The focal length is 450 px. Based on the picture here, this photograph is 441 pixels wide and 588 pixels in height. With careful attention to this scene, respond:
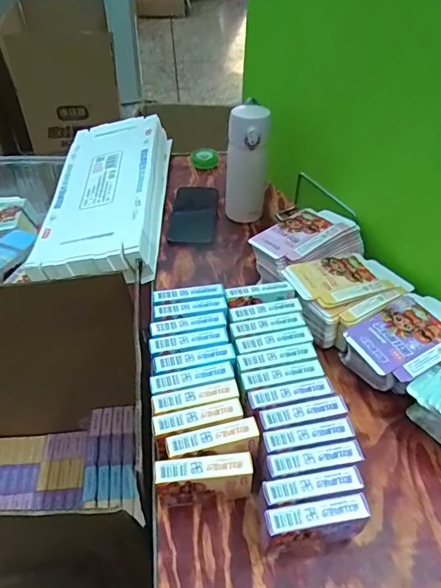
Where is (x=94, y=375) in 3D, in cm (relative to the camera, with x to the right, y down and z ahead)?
(-25.6, 16.6, 91.6)

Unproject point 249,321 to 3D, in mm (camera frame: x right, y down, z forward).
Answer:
(36, 33, 551)

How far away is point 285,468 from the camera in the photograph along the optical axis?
1.398ft

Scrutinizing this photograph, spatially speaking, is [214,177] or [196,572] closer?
[196,572]

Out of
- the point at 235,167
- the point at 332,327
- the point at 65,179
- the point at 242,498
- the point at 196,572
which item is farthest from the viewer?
the point at 65,179

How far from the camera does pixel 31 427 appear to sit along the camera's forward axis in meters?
1.041

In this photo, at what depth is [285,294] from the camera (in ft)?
1.912

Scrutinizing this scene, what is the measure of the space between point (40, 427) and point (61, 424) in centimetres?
4.9

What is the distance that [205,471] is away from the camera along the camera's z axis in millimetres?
422

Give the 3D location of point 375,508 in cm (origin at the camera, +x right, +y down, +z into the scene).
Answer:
(15.9, 21.9, 46.2)

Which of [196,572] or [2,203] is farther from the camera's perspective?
[2,203]

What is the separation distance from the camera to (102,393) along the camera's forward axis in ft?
3.182

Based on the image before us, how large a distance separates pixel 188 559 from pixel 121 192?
560 mm

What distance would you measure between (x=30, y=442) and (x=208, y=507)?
2.452 ft

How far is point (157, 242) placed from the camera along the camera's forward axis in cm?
69.9

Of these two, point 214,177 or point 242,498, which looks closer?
point 242,498

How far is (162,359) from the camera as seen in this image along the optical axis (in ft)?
1.688

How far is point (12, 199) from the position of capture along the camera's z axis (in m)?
1.021

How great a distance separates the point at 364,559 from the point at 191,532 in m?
0.167

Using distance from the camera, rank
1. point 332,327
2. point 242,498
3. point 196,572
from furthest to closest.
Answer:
point 332,327, point 242,498, point 196,572

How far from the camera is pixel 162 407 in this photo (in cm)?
46.9

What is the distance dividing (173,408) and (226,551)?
144 mm

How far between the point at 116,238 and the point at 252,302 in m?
0.249
